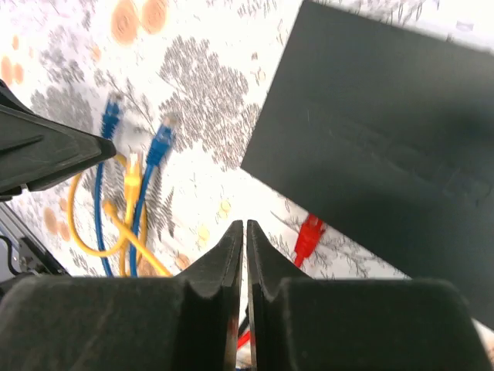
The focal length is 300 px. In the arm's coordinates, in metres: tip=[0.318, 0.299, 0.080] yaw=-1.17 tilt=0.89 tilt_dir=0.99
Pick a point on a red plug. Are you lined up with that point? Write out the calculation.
Red plug: at (312, 229)
Spot straight below the gripper: (300, 204)
Offset right in the image ~ 0.016 m
Offset up in the image ~ -0.011 m
Image right, in the arm's axes = (cos(yaw), sin(yaw)) = (cos(-1.17), sin(-1.17)) = (0.390, -0.921)
Image up, in the arm's axes = (-sin(yaw), cos(yaw)) = (0.921, 0.390)
Move = offset right * image right + offset up * image up = 0.016 * (0.390, -0.921) + (-0.011) * (0.921, 0.390) = (-0.004, -0.019) m
New position = tip + move = (0.318, 0.299) + (-0.004, -0.019) = (0.314, 0.280) m
Length of the move = sqrt((-0.004)**2 + (-0.019)**2) = 0.019 m
Lined up (within 0.02 m)? 0.019 < 0.02, so yes
